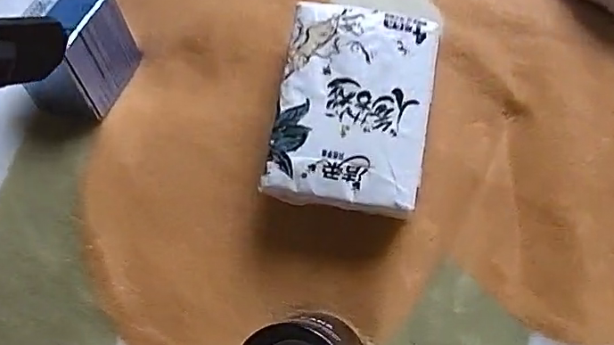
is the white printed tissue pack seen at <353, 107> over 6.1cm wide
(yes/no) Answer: No
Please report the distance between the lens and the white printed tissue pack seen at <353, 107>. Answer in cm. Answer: Around 16.5cm
